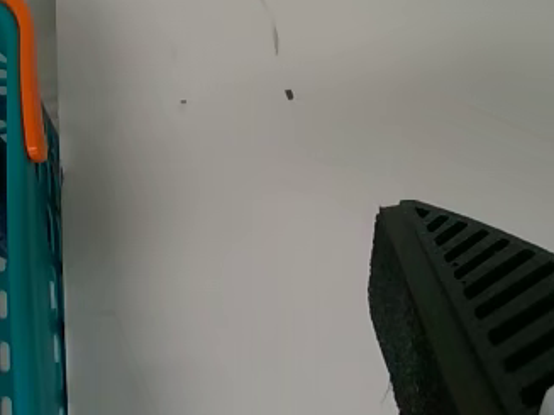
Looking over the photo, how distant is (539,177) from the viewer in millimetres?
337

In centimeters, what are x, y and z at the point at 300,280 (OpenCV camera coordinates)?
(1.1, 3.5, 32.3)

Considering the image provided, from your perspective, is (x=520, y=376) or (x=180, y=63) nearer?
(x=520, y=376)

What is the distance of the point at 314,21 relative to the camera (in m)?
0.371

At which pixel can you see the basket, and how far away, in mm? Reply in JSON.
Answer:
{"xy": [29, 327], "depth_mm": 256}

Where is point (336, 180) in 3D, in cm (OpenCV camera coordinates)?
(3.0, -1.4, 34.0)

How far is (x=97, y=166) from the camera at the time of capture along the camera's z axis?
1.134ft

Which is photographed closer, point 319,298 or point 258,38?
point 319,298

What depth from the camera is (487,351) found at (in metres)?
0.083

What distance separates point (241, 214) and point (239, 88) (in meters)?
0.072

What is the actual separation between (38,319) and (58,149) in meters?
0.115

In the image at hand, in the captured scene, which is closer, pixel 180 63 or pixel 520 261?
pixel 520 261

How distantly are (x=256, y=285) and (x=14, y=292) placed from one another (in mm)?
115

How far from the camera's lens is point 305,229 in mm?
331

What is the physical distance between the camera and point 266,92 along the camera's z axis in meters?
0.357

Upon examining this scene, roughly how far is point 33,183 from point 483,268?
228mm

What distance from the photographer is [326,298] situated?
0.320 metres

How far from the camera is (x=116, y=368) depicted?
312 mm
